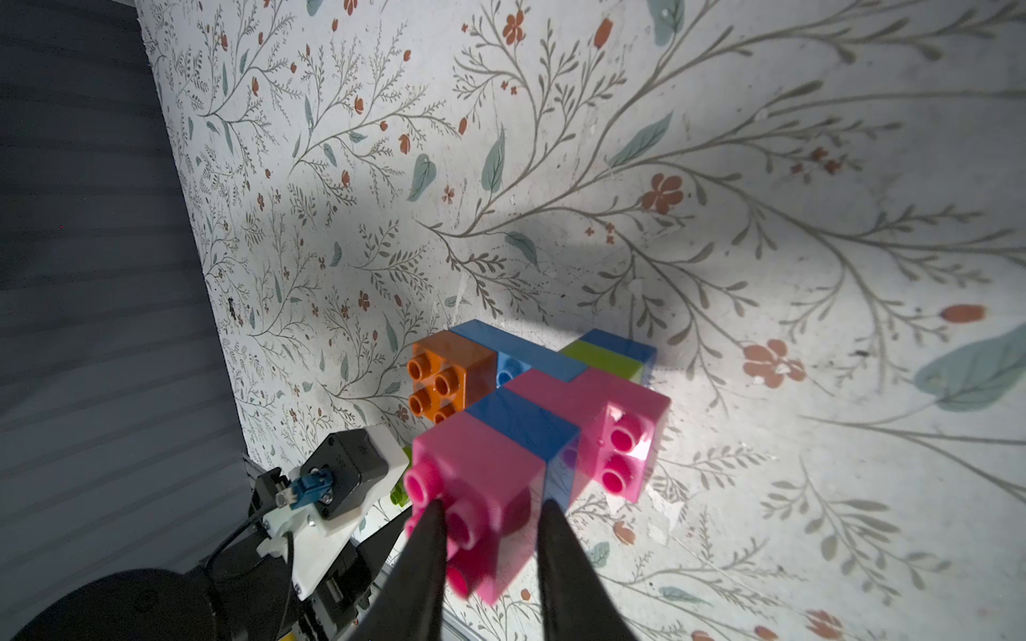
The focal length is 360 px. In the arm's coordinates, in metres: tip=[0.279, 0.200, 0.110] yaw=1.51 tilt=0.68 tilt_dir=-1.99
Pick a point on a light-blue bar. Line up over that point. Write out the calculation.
Light-blue bar: pixel (519, 346)
Spot straight below the gripper: (500, 518)
Offset right in the picture: about -0.033 m (measured parallel to the ground, though from here the point appears right of the landing spot)
Offset up in the picture: about 0.022 m
Picture right, in the arm's axes = (cos(yaw), sin(yaw)) = (cos(1.51), sin(1.51)) = (0.061, 0.998)
Picture up, in the arm's axes = (-sin(yaw), cos(yaw)) = (-0.998, 0.061)
Move = offset right * picture right + offset up * picture up = -0.033 * (0.061, 0.998) + 0.022 * (-0.998, 0.061) = (-0.024, -0.032) m
Goal = tip + move = (0.279, 0.200) + (-0.024, -0.032) = (0.255, 0.168) m
Length of the move = sqrt((-0.024)^2 + (-0.032)^2) = 0.040 m
Lined up before the move (within 0.02 m)? 0.040 >= 0.02, so no
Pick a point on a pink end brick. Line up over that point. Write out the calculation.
Pink end brick: pixel (472, 461)
Spot straight below the gripper: (500, 518)
Offset right in the picture: about -0.006 m
Offset up in the picture: about 0.016 m
Picture right, in the arm's axes = (cos(yaw), sin(yaw)) = (cos(1.51), sin(1.51)) = (0.061, 0.998)
Picture up, in the arm's axes = (-sin(yaw), cos(yaw)) = (-0.998, 0.061)
Move = offset right * picture right + offset up * picture up = -0.006 * (0.061, 0.998) + 0.016 * (-0.998, 0.061) = (-0.016, -0.005) m
Goal = tip + move = (0.279, 0.200) + (-0.016, -0.005) = (0.263, 0.195) m
Length of the move = sqrt((-0.016)^2 + (-0.005)^2) = 0.017 m
Lined up before the move (within 0.02 m)? 0.017 < 0.02, so yes
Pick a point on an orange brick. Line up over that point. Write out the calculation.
Orange brick: pixel (452, 369)
Spot straight below the gripper: (500, 518)
Offset right in the picture: about -0.046 m
Offset up in the picture: about 0.018 m
Picture right, in the arm's axes = (cos(yaw), sin(yaw)) = (cos(1.51), sin(1.51)) = (0.061, 0.998)
Picture up, in the arm's axes = (-sin(yaw), cos(yaw)) = (-0.998, 0.061)
Move = offset right * picture right + offset up * picture up = -0.046 * (0.061, 0.998) + 0.018 * (-0.998, 0.061) = (-0.021, -0.045) m
Goal = tip + move = (0.279, 0.200) + (-0.021, -0.045) = (0.258, 0.155) m
Length of the move = sqrt((-0.021)^2 + (-0.045)^2) = 0.050 m
Lined up before the move (within 0.02 m)? 0.050 >= 0.02, so no
